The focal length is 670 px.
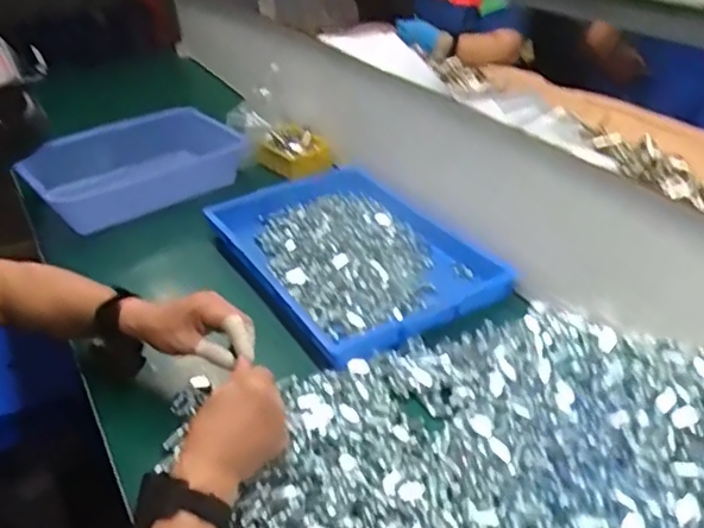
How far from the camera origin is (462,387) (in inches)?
29.76

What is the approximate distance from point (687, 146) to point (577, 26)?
3.524 ft

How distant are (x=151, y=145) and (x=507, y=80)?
82.0 cm

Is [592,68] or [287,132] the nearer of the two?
[287,132]

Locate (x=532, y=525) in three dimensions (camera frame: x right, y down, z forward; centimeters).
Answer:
(15.9, 23.1, 58.8)

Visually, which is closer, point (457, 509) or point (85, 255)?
point (457, 509)

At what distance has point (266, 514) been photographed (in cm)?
61.8

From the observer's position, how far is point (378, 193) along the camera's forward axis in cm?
113.4

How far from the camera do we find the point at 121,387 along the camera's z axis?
0.919 meters

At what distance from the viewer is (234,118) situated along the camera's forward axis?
1.321 m

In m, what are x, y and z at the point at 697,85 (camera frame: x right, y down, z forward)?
(1.302, -0.674, 2.505)

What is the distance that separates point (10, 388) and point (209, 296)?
85.9 centimetres

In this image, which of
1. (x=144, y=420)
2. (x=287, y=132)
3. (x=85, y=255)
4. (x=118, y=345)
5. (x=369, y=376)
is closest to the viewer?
(x=369, y=376)

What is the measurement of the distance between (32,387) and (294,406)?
0.849 meters

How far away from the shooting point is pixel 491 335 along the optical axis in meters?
0.797

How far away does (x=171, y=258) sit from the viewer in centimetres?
116.7

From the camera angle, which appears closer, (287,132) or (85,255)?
(85,255)

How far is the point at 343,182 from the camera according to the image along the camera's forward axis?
117.6 centimetres

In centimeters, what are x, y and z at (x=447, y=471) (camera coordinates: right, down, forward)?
(9.4, 20.3, 65.2)

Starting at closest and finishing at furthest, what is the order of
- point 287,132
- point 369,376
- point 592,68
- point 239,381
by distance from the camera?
point 239,381 → point 369,376 → point 287,132 → point 592,68

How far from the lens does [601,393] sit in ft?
2.284

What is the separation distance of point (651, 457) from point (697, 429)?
48mm

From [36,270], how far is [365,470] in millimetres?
450
